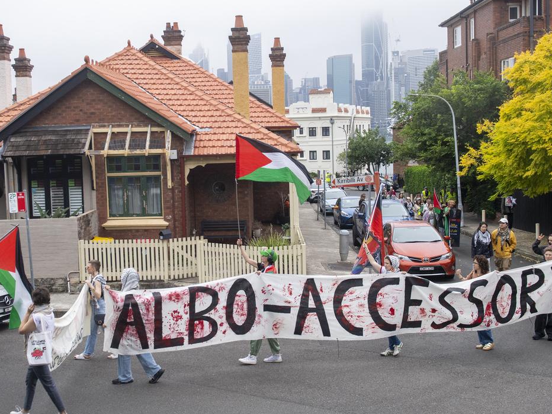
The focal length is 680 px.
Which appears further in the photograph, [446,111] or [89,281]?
[446,111]

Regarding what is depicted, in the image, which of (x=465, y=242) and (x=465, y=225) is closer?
(x=465, y=242)

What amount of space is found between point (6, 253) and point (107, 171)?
22.1 feet

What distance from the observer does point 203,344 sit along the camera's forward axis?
379 inches

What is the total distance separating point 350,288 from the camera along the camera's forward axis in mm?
10009

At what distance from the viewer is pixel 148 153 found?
17.0m

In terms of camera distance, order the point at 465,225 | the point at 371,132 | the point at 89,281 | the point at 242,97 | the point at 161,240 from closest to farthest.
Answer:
the point at 89,281 → the point at 161,240 → the point at 242,97 → the point at 465,225 → the point at 371,132

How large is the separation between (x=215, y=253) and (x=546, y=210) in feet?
50.3

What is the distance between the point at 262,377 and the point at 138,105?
9.79 meters

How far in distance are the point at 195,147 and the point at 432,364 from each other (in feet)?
31.7

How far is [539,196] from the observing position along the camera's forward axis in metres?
25.7

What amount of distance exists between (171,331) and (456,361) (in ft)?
13.5

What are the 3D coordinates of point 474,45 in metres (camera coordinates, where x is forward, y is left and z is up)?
(41.19, -12.07, 9.85)

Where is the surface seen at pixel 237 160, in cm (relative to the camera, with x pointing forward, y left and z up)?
(1307, 75, 89)

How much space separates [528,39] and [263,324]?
101 ft

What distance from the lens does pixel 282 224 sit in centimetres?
2173

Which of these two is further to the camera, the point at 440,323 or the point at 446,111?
the point at 446,111

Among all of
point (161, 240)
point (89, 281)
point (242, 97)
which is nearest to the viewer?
point (89, 281)

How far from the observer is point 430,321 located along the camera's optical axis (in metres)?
10.1

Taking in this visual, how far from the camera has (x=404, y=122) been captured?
123 feet

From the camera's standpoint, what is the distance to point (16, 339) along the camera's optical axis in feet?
38.1

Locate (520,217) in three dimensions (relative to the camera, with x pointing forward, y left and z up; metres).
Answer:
(27.79, -10.07, -0.41)

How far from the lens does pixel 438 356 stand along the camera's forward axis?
32.8 ft
